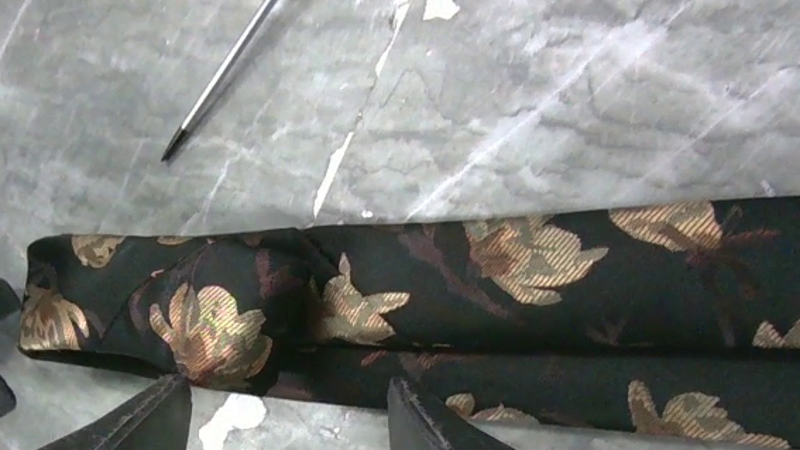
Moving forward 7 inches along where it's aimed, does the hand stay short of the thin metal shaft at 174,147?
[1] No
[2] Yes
[1]
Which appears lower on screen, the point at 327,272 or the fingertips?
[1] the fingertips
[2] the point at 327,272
[1]
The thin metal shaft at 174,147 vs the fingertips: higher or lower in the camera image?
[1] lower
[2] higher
[2]
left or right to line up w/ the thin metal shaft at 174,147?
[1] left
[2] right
[1]
